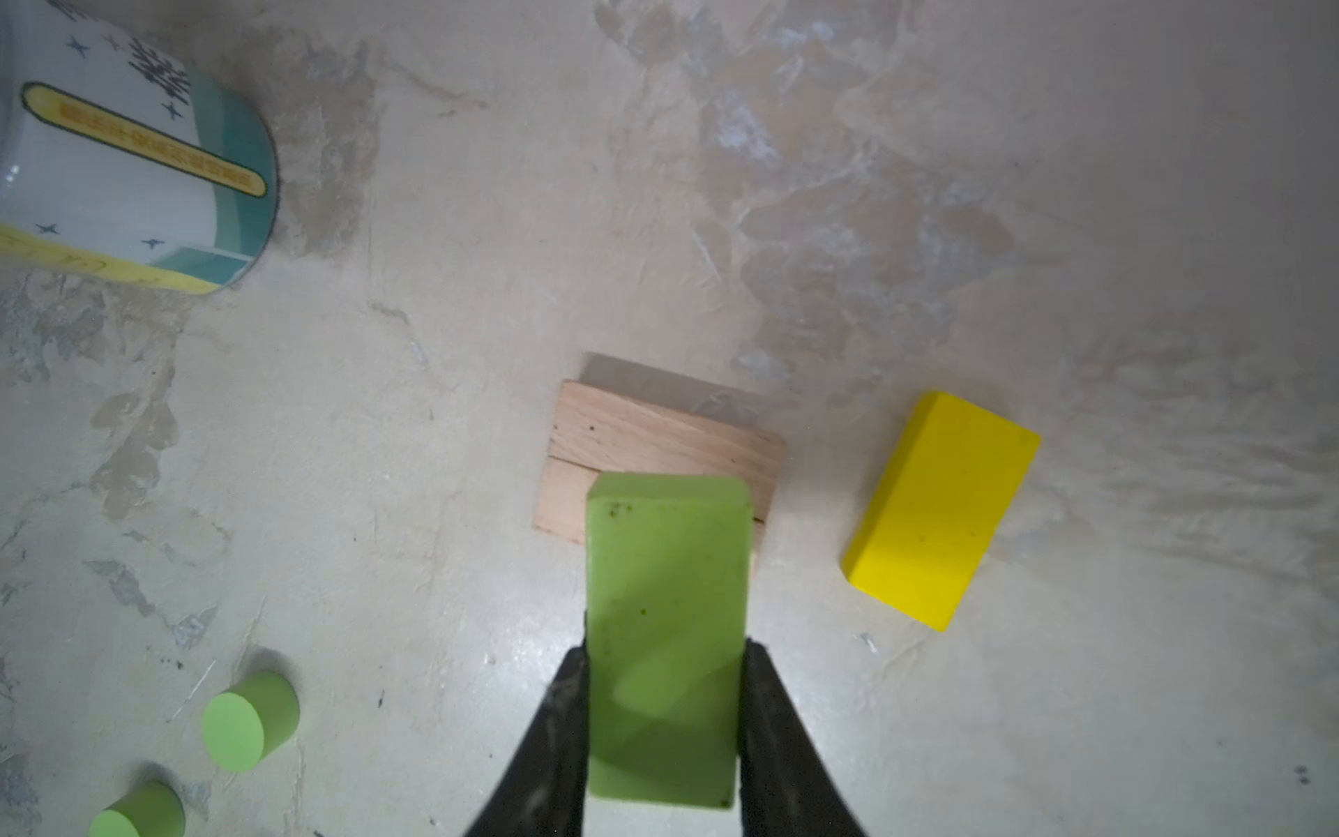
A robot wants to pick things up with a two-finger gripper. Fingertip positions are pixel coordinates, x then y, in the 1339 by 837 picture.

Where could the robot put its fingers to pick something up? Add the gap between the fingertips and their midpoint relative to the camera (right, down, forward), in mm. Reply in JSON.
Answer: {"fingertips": [[846, 464], [1009, 543]], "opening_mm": 53, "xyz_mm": [83, 27, 148]}

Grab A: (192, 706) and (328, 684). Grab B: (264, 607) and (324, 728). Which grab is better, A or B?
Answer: A

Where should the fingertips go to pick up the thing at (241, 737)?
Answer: [[234, 654], [292, 772]]

